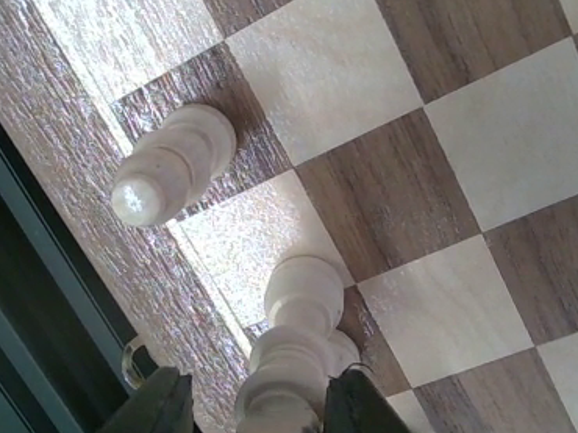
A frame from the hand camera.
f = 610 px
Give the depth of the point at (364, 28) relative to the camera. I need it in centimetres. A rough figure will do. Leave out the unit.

12

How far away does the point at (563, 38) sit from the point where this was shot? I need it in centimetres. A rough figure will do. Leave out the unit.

12

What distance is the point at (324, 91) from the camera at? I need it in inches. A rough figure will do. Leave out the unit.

5

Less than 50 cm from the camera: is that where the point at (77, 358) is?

yes

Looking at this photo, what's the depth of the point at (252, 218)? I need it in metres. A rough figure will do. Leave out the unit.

0.14

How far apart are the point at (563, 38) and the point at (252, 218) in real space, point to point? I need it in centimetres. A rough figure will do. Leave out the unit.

7

